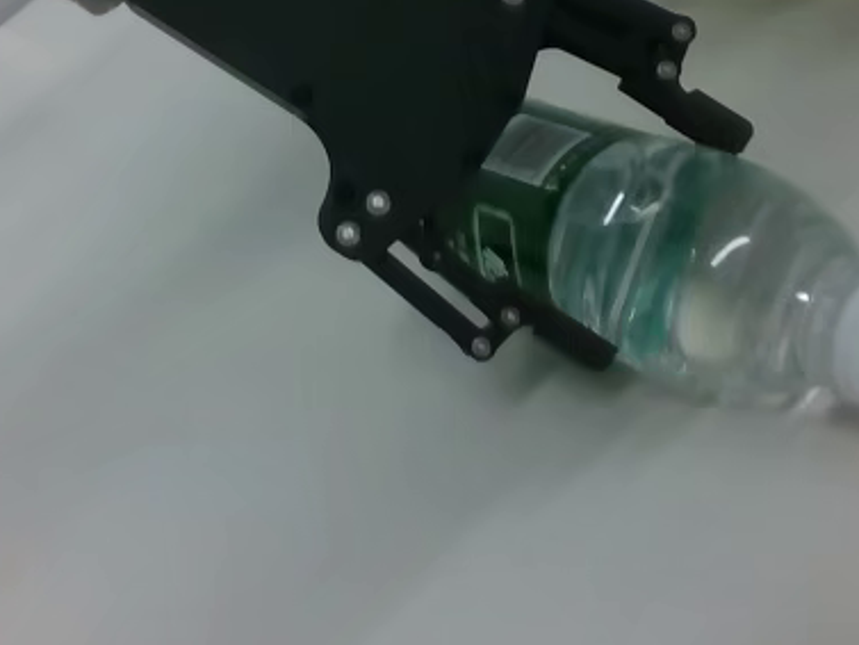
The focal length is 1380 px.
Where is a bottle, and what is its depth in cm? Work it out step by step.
Pixel: (725, 288)
Edge pixels: (661, 380), (782, 181)
Size in pixels = √((782 - 661)² + (380 - 181)²) = 233 px
True size ≈ 5.5 cm
Distance from the camera = focal length · true size / size in pixels = 1380 · 5.5 / 233 = 32.6 cm
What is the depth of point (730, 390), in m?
0.325
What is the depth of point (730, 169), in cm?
31.3
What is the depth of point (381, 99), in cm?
30.9
